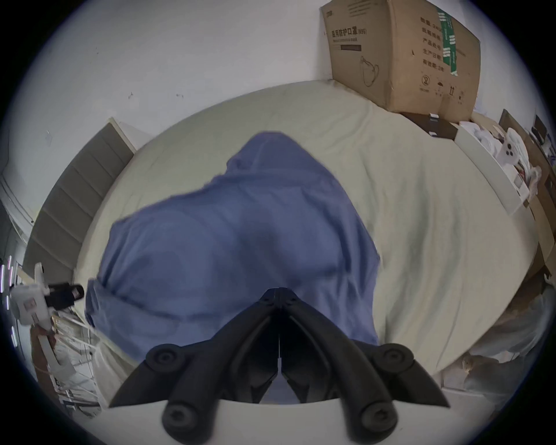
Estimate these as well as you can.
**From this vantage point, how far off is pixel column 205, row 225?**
8.8 inches.

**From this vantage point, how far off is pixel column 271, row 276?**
6.9 inches.

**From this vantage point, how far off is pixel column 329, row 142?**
12.2 inches.

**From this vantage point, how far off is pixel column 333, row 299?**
5.6 inches.

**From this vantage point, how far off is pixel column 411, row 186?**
8.4 inches.

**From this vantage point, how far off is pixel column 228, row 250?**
8.0 inches.

